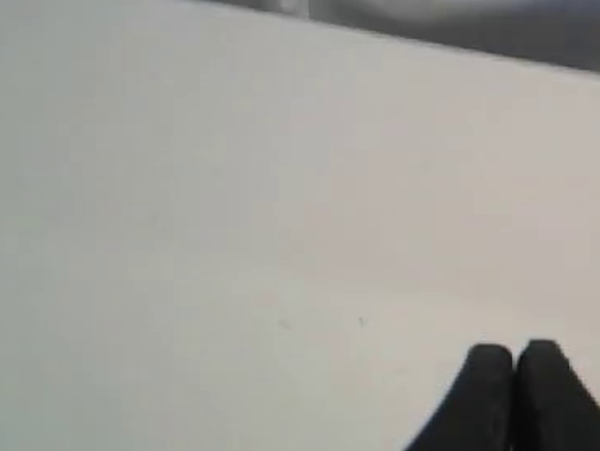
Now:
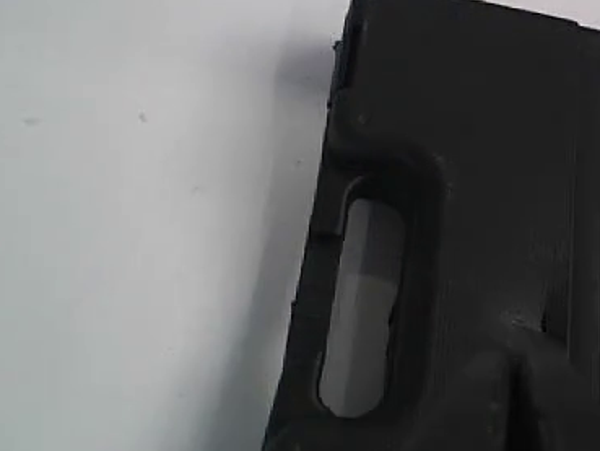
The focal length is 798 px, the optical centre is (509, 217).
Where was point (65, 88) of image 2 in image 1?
[305, 301]
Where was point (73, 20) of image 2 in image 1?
[312, 254]
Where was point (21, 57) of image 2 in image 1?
[275, 280]
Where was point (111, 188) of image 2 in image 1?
[335, 371]
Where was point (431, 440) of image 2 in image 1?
on the gripper
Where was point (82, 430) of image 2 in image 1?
out of view
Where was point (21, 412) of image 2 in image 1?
out of view
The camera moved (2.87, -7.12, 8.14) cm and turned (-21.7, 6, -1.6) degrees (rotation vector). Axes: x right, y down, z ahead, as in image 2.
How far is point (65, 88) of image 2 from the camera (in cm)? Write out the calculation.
In image 1: (305, 301)
Lens distortion: too large to triangulate
Depth by eye ≈ 35.0 cm
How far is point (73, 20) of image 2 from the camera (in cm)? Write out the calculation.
In image 1: (312, 254)
Lens distortion: too large to triangulate
Depth by eye ≈ 36.3 cm
